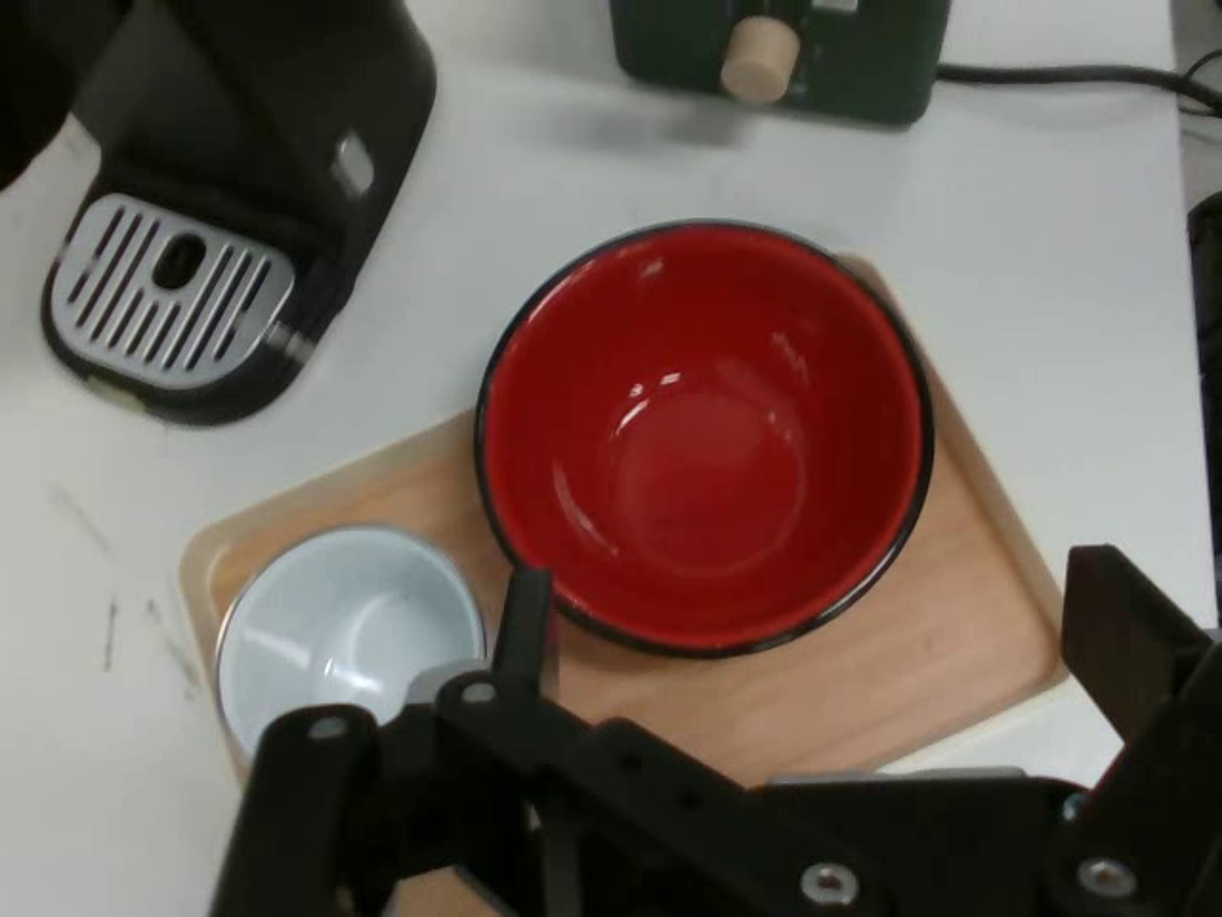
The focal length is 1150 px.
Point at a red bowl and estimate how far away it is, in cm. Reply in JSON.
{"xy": [707, 421], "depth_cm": 44.3}
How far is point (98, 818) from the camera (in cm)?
44.0
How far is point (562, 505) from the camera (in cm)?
42.6
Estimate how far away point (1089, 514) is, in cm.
43.6
